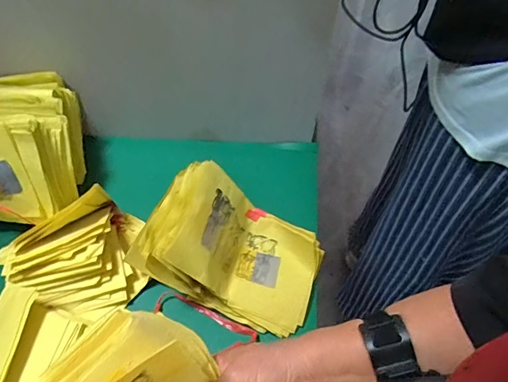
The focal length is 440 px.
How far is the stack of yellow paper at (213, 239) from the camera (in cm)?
51.9
